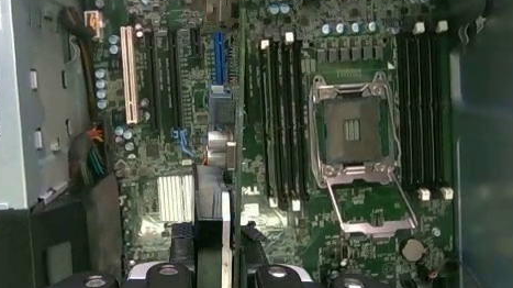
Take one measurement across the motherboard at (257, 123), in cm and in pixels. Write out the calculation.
True size ≈ 31.2 cm
Endpoints: (102, 133), (448, 112)
Apparent size = √((448 − 102)² + (133 − 112)²) = 347 px
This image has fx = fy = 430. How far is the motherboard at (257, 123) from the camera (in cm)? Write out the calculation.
Distance from the camera = focal length × true size ÷ apparent size = 430 × 31.2 ÷ 347 = 38.7 cm
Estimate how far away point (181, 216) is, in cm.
39.4
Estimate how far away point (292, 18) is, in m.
0.389
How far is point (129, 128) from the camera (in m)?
0.394
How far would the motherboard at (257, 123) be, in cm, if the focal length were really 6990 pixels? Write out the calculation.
Distance from the camera = focal length × true size ÷ apparent size = 6990 × 31.2 ÷ 347 = 628.5 cm
